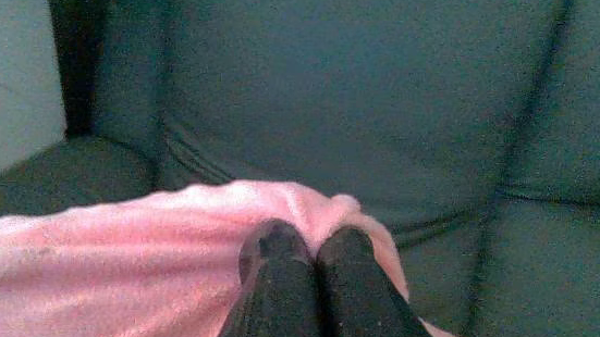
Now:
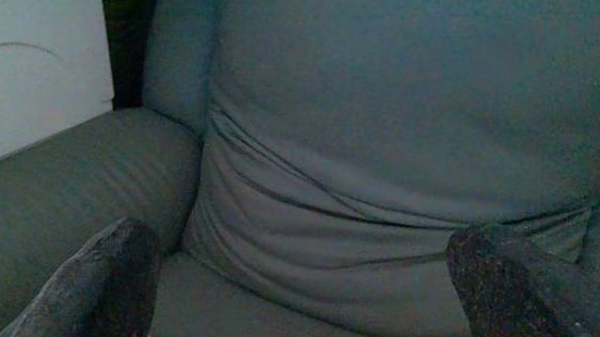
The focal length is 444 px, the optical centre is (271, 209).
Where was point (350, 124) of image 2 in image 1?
[291, 147]
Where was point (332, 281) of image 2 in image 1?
hidden
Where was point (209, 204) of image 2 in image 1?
hidden
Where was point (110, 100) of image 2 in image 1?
[63, 131]
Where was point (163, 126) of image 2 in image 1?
[116, 152]
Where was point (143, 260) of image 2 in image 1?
on the gripper
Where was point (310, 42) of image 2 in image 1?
[255, 80]
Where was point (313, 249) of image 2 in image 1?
hidden
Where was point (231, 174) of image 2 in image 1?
hidden
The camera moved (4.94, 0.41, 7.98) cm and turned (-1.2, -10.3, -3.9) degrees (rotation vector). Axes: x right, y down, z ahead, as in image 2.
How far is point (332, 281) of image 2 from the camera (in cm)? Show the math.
Match in image 1: hidden, so can't triangulate
Estimated depth ~ 50.5 cm
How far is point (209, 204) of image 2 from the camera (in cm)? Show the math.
Match in image 1: hidden, so can't triangulate
Estimated depth ~ 59.0 cm
